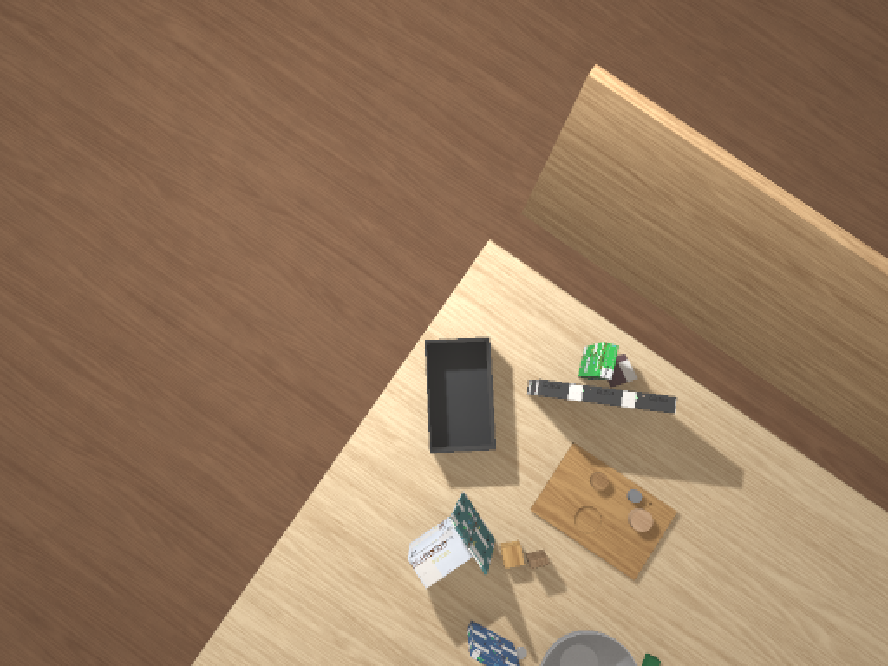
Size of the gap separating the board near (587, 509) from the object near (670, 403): 7 cm
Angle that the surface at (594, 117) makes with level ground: 90°
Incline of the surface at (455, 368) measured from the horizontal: 0°
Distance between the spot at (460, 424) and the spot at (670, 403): 33 cm
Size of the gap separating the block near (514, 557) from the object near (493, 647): 10 cm
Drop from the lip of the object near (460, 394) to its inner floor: 7 cm
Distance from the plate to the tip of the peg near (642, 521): 2 cm
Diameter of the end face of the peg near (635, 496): 2 cm
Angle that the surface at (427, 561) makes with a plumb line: 89°
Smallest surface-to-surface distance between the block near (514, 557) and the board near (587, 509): 5 cm
